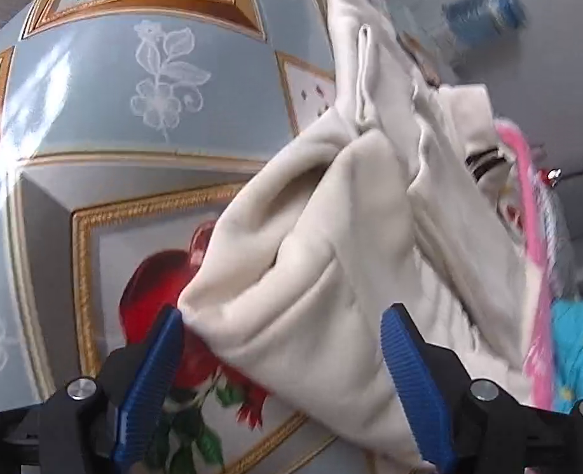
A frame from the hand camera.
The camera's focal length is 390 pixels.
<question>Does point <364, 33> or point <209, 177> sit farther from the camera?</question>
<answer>point <364, 33></answer>
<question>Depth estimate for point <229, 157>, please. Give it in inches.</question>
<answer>about 6.4 inches</answer>
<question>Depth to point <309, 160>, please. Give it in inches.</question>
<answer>about 6.7 inches</answer>
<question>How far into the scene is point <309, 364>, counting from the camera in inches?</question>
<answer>about 5.5 inches</answer>
